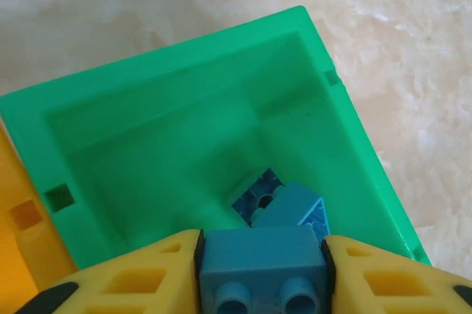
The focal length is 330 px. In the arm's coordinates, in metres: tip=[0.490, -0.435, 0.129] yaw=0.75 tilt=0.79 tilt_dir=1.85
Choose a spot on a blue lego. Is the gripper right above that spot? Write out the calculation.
Blue lego: at (261, 279)
Going straight down, the gripper lands at: (265, 250)
Offset right in the image ≈ -0.008 m
Offset up in the image ≈ -0.005 m
Image right, in the arm's axes = (cos(yaw), sin(yaw)) = (cos(0.75), sin(0.75)) = (0.732, 0.682)
Image up, in the arm's axes = (-sin(yaw), cos(yaw)) = (-0.682, 0.732)
Move = offset right * image right + offset up * image up = -0.008 * (0.732, 0.682) + (-0.005) * (-0.682, 0.732) = (-0.002, -0.009) m
Target = tip + move = (0.490, -0.435) + (-0.002, -0.009) = (0.488, -0.444) m
Distance to move = sqrt((-0.002)^2 + (-0.009)^2) = 0.009 m
Lined up (within 0.02 m)? 0.009 < 0.02, so yes
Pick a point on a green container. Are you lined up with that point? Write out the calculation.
Green container: at (168, 119)
Going straight down, the gripper lands at: (265, 250)
Offset right in the image ≈ -0.016 m
Offset up in the image ≈ 0.060 m
Image right, in the arm's axes = (cos(yaw), sin(yaw)) = (cos(0.75), sin(0.75)) = (0.732, 0.682)
Image up, in the arm's axes = (-sin(yaw), cos(yaw)) = (-0.682, 0.732)
Move = offset right * image right + offset up * image up = -0.016 * (0.732, 0.682) + 0.060 * (-0.682, 0.732) = (-0.053, 0.033) m
Target = tip + move = (0.490, -0.435) + (-0.053, 0.033) = (0.437, -0.402) m
Distance to move = sqrt((-0.053)^2 + 0.033^2) = 0.062 m
Lined up (within 0.02 m)? 0.062 >= 0.02, so no
